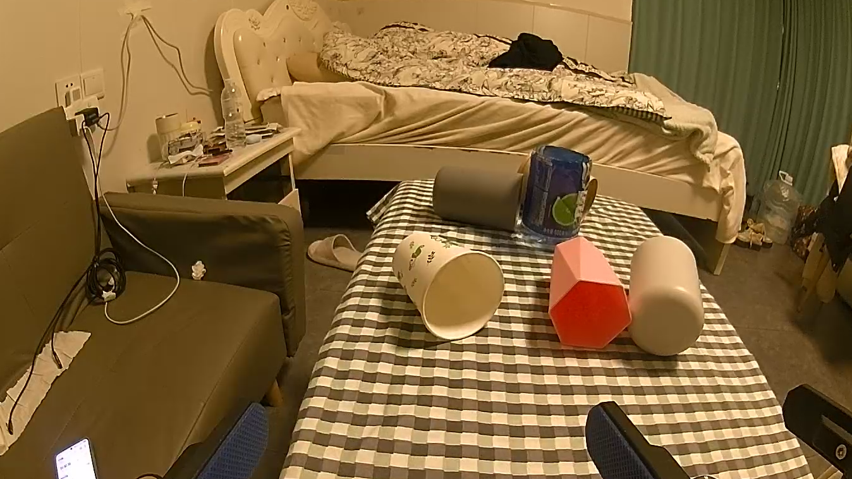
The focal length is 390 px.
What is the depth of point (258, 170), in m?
1.035
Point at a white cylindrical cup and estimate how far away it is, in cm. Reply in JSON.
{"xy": [666, 303], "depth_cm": 25.9}
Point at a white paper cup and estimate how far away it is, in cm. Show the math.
Position in the image: (456, 284)
Endpoints: (412, 301), (489, 255)
Size in the image = sqrt((489 - 412)^2 + (301 - 255)^2) = 90 px
Physical size ≈ 6.6 cm
Distance from the camera = focal length * physical size / size in the image = 390 * 6.6 / 90 = 28.6 cm
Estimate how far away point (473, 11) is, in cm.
216.7
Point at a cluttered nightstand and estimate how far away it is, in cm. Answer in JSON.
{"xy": [192, 178], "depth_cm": 83.9}
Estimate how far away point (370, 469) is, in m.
0.207
